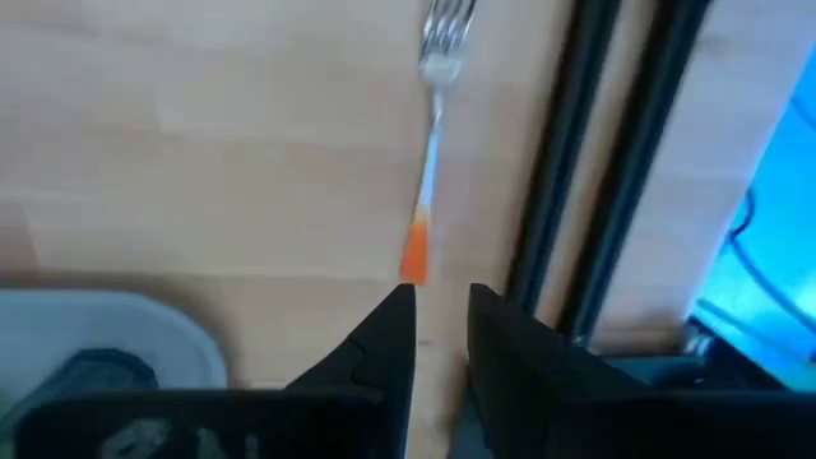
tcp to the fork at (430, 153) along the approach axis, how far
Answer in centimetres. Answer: 17.0 cm.
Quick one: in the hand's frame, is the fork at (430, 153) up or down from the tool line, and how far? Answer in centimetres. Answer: Go 0.8 cm up.
